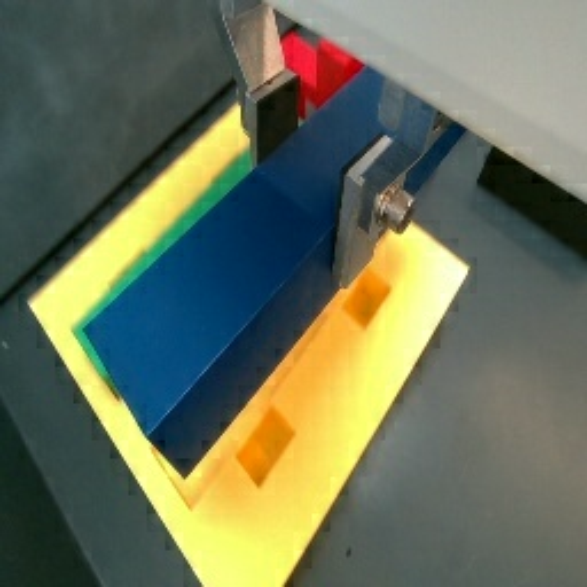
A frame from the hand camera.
- Which sits in front relative to the camera, the point at (168, 377) or the point at (191, 494)?
- the point at (168, 377)
- Tell me: the point at (196, 113) or the point at (308, 501), which is nearer the camera?
- the point at (308, 501)
- Along the viewing direction, how far away is the point at (138, 562)?
- about 24.4 cm
- From this vantage point, how far off is the point at (189, 28)?
- about 39.0 cm
- I need the actual distance from the point at (241, 462) to the point at (308, 501), not the on-screen one.
- about 4.3 cm
- Range to the point at (241, 462)?
- about 21.7 cm
